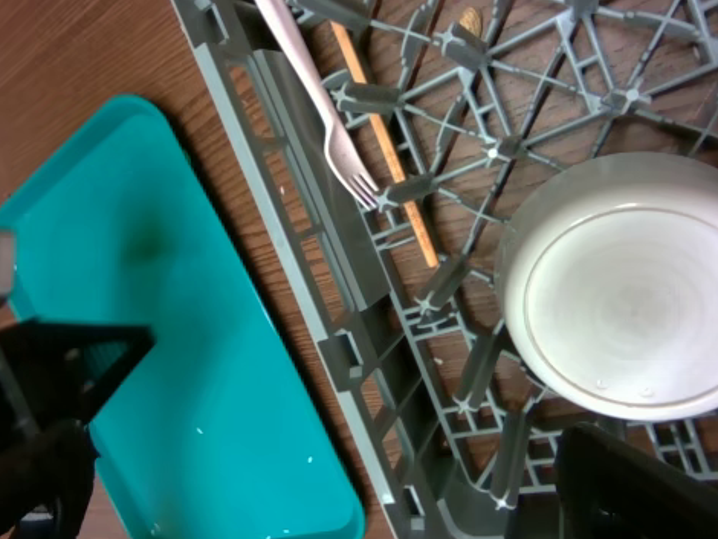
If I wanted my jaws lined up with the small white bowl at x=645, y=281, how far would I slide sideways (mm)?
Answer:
That's 121 mm right.
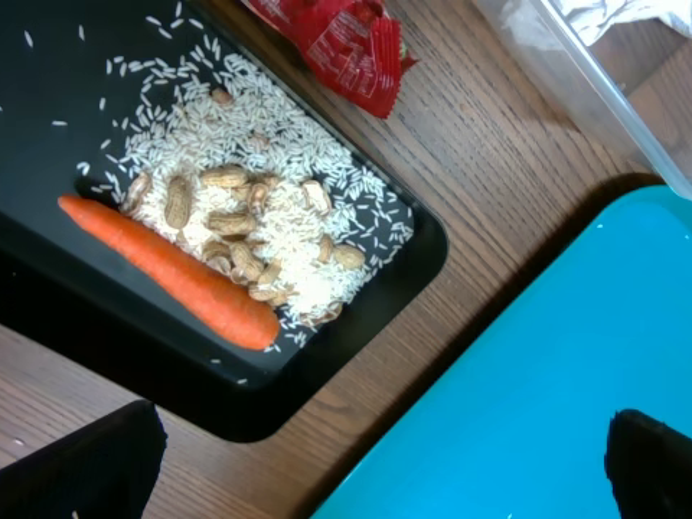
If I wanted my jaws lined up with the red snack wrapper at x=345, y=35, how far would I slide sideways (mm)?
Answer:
That's 18 mm left.
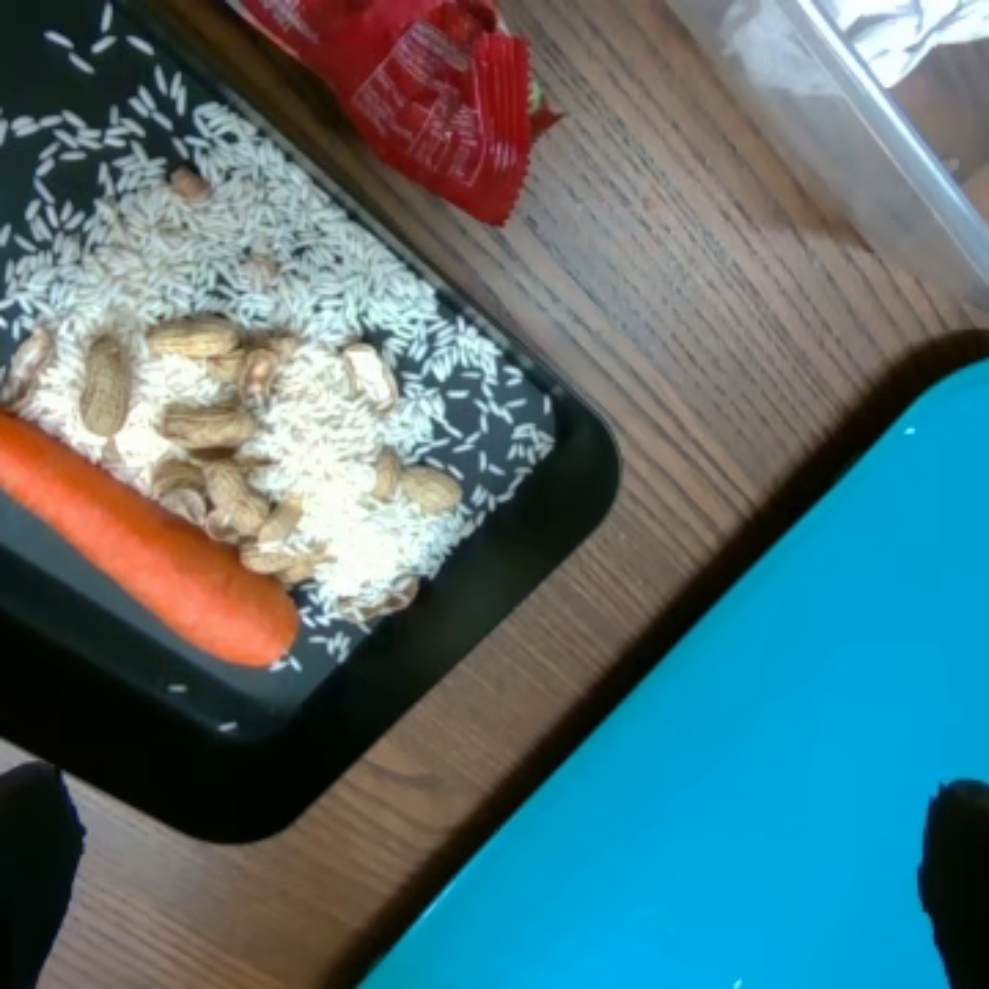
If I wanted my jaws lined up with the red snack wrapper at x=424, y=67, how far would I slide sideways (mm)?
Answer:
That's 18 mm left.
